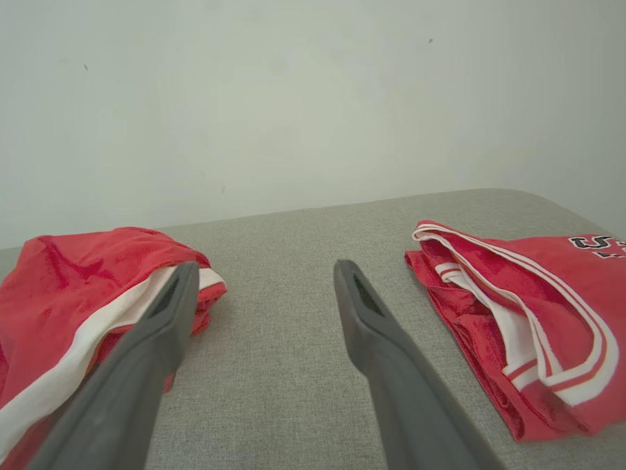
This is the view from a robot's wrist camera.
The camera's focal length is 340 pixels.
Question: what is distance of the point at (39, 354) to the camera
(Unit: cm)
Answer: 17.8 cm

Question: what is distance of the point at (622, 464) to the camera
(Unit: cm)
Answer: 17.6 cm

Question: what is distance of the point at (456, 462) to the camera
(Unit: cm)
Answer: 5.2 cm

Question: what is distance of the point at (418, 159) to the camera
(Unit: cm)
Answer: 64.4 cm

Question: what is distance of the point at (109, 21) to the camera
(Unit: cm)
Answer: 52.7 cm

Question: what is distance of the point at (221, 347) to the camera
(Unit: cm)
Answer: 25.1 cm

